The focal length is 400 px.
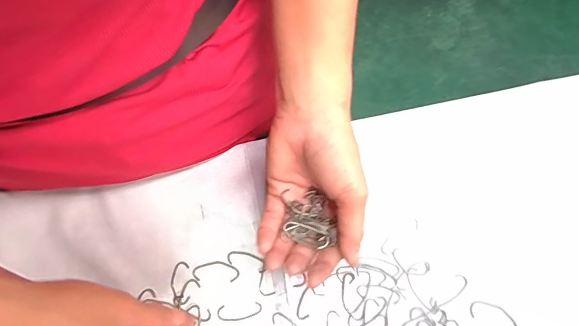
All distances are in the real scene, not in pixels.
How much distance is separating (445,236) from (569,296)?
108 millimetres

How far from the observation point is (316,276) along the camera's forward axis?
274mm

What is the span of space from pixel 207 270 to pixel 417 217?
18.4cm

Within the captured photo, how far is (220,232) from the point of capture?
1.138ft

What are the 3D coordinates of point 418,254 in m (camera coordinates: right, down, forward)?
(0.108, 0.077, 0.337)

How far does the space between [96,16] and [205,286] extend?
0.224m

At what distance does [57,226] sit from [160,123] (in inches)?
6.29

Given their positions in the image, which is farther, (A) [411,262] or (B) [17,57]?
(A) [411,262]

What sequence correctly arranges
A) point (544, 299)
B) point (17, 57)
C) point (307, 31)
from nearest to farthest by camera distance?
point (17, 57) < point (307, 31) < point (544, 299)

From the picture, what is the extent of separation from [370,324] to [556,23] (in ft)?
4.436

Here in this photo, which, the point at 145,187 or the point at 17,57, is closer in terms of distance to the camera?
the point at 17,57

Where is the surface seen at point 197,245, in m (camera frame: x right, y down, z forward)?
(-0.078, 0.071, 0.345)

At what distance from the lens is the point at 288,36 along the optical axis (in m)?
0.266

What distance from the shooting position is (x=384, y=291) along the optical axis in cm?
33.1

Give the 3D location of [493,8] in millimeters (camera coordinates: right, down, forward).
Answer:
(628, -475, 1247)

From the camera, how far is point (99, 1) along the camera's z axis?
0.191 m

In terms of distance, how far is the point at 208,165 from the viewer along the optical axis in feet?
1.181

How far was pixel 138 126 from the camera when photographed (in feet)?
0.880

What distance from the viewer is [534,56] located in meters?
1.278

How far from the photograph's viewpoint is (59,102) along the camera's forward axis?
0.769 feet

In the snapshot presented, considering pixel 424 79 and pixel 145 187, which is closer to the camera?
pixel 145 187

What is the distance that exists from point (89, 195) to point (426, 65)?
1117 millimetres

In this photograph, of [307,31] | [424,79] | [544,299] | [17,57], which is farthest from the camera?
[424,79]
